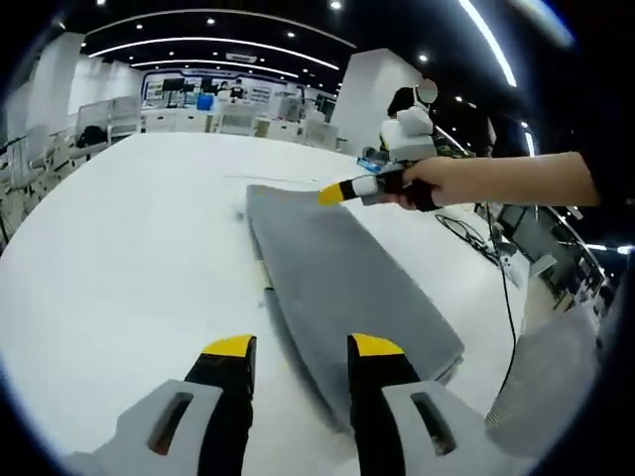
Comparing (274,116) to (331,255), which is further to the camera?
(274,116)

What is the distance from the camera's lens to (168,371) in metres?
0.10

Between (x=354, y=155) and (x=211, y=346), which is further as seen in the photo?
(x=354, y=155)

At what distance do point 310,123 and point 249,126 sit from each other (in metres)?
0.81

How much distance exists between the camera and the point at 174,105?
3.63 metres

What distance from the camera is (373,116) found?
270.2 centimetres

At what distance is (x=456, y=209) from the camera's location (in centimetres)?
104.3

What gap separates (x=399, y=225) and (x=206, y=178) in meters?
0.45

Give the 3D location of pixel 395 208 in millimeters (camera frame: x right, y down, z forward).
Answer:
(242, -95, 571)

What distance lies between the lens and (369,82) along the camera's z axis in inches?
104.86

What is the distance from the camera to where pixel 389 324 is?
190mm

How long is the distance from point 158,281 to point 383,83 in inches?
144.25

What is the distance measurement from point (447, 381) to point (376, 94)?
356.5cm

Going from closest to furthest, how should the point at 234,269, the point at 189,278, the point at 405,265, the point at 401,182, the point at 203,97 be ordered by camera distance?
the point at 189,278 < the point at 234,269 < the point at 401,182 < the point at 405,265 < the point at 203,97

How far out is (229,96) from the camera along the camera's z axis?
2.48 m

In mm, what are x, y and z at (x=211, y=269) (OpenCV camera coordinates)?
(-105, 29, 204)

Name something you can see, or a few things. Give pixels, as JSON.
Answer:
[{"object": "white counter", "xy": [129, 258]}]

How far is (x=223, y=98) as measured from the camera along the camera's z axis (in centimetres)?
245.4
